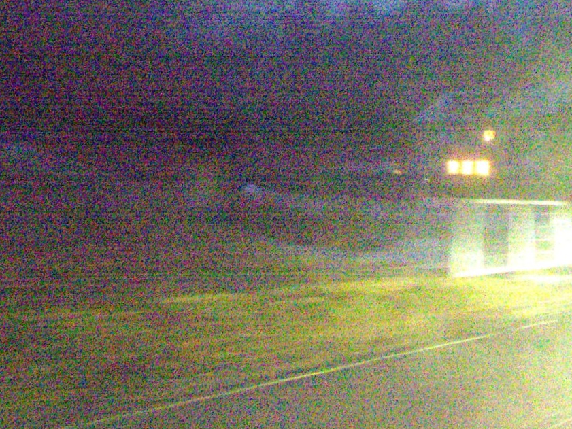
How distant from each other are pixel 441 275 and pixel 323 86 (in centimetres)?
3435

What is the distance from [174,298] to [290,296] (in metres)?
1.17

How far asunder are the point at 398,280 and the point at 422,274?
92 cm

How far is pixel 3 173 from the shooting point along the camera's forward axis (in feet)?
37.9

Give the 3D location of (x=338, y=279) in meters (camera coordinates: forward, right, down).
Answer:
(7.52, 0.57, 0.69)

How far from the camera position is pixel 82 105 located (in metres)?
17.3

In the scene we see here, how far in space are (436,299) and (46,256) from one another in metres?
4.31

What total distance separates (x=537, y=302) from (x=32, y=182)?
802cm

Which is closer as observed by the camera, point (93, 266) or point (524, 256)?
point (93, 266)

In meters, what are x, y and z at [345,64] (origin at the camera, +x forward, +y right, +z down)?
(36.28, 3.19, -7.74)

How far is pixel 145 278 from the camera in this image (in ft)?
23.1

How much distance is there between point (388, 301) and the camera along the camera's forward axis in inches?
280

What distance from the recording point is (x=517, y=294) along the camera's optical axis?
27.8 feet

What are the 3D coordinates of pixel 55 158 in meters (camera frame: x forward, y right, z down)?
(14.84, -5.17, -1.22)

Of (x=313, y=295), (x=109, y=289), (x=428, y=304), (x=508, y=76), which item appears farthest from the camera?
(x=508, y=76)

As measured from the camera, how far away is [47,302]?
567cm

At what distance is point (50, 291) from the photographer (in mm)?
6050

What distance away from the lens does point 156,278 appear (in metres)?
7.17

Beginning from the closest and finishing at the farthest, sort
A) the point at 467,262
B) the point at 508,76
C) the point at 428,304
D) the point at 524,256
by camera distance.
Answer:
the point at 428,304
the point at 467,262
the point at 524,256
the point at 508,76

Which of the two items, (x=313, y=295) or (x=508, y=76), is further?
(x=508, y=76)

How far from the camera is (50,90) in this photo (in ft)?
64.9

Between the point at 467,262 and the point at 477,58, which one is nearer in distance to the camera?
the point at 467,262

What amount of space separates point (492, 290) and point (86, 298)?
4937mm
